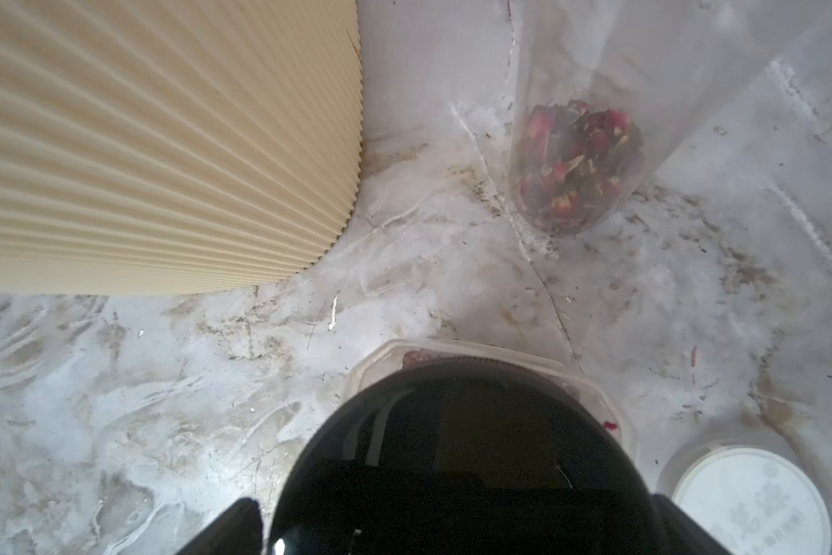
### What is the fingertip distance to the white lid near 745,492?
The fingertips are 14.3 centimeters from the white lid near 745,492.

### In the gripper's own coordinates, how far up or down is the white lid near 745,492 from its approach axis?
The TCP, moving up or down in the end effector's frame to center on the white lid near 745,492, needs to go 5.3 centimeters down.

